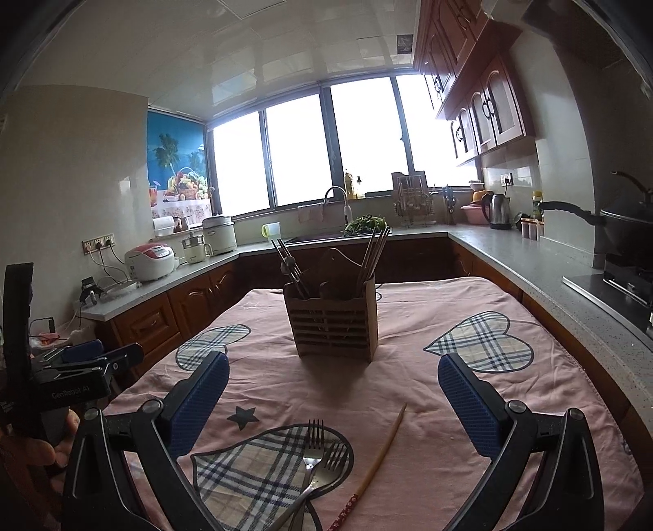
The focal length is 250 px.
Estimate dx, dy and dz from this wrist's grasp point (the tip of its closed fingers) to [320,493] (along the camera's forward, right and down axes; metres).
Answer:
(0.059, -0.012, 0.181)

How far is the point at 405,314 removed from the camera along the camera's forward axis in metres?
0.563

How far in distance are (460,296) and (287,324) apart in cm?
45.0

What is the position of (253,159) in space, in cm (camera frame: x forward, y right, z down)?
(229.6, -80.8, -124.6)

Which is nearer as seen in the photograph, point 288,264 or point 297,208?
point 288,264

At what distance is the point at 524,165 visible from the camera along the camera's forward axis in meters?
1.083

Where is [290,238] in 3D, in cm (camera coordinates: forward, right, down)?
(209.5, -35.2, -35.5)

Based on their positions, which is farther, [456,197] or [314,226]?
[314,226]

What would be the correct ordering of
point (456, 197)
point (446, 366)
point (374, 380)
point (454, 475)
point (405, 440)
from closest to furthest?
point (446, 366) < point (454, 475) < point (405, 440) < point (374, 380) < point (456, 197)

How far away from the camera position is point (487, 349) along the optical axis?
0.361 metres

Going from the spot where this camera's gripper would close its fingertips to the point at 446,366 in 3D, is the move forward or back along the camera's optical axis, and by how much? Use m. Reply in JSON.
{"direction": "back", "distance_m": 0.030}

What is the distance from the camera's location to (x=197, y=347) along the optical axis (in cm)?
52.4

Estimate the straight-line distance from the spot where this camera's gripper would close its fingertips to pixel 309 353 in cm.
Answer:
34.6

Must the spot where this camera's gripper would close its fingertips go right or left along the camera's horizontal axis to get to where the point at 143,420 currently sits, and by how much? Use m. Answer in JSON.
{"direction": "left", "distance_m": 0.061}

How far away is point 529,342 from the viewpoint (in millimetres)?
337

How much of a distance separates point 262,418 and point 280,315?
0.371 m

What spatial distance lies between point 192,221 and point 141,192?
2.419ft

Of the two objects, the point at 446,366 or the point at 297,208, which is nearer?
the point at 446,366

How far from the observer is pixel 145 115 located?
1.280 meters

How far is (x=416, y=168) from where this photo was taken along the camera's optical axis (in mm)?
1993

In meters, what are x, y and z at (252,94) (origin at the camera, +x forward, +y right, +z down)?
(1.914, -0.796, -1.861)

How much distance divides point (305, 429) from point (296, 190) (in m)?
2.309

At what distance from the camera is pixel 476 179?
1831 mm

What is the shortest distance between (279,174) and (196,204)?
901mm

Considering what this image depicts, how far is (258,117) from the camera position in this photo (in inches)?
83.80

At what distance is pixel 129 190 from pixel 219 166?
128.6cm

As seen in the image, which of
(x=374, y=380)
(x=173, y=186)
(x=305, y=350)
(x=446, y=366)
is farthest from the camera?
(x=173, y=186)
